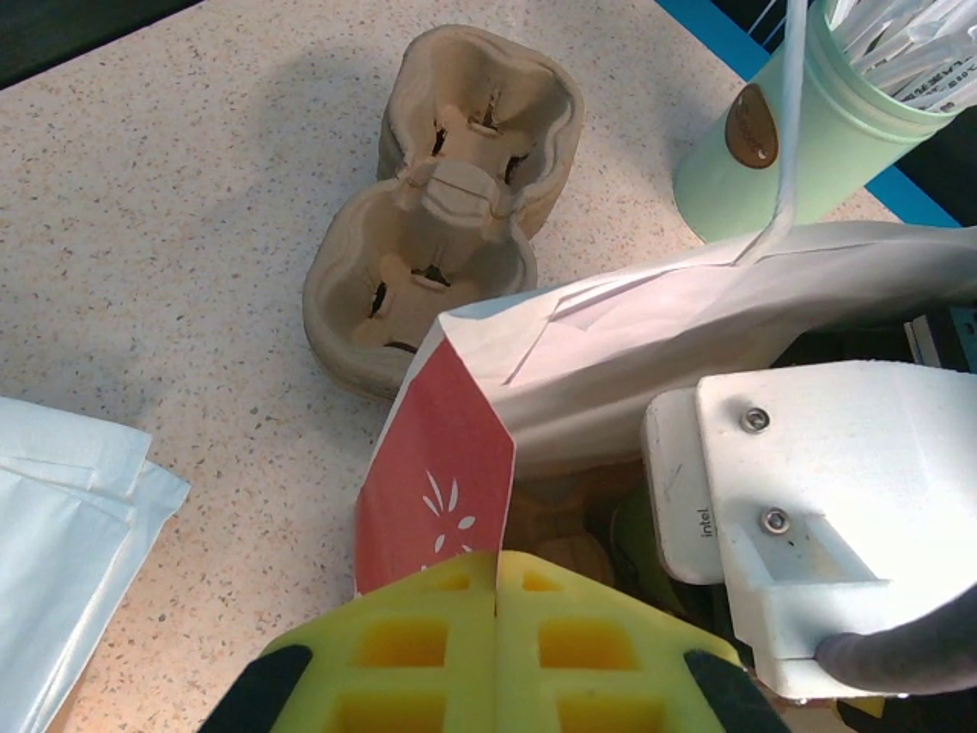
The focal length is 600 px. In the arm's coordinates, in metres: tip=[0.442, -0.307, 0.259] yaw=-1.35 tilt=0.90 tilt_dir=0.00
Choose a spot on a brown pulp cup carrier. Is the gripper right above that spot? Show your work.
Brown pulp cup carrier: at (483, 118)
Spot straight below the gripper: (375, 604)
Offset right in the image: about 0.036 m
Offset up in the image: about 0.275 m
Image right, in the arm's axes = (cos(yaw), sin(yaw)) = (cos(-1.35), sin(-1.35)) = (0.219, -0.976)
Image up, in the arm's axes = (-sin(yaw), cos(yaw)) = (0.976, 0.219)
Move = offset right * image right + offset up * image up = 0.036 * (0.219, -0.976) + 0.275 * (0.976, 0.219) = (0.276, 0.025) m
Target = tip + move = (0.442, -0.307) + (0.276, 0.025) = (0.718, -0.282) m
Distance to move = sqrt(0.276^2 + 0.025^2) = 0.277 m
Lined up (within 0.02 m)? 0.277 >= 0.02, so no
